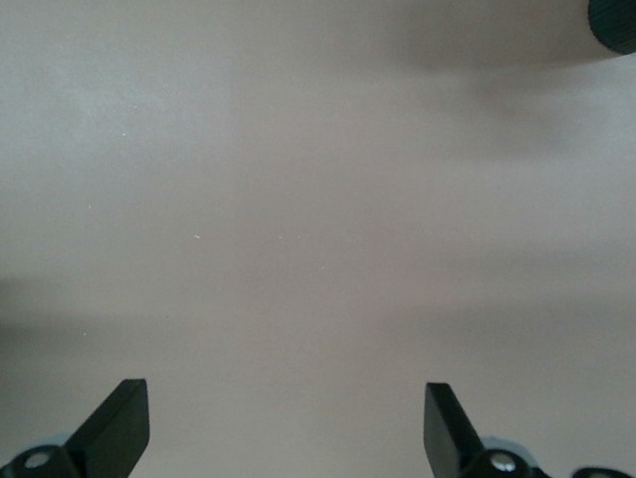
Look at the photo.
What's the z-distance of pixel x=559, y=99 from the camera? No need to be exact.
532mm.
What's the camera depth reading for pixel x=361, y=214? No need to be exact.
559mm.
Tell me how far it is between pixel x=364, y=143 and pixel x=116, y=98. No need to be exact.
292mm.
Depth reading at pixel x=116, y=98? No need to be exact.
539mm.
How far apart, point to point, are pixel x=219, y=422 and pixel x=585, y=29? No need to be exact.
642mm.
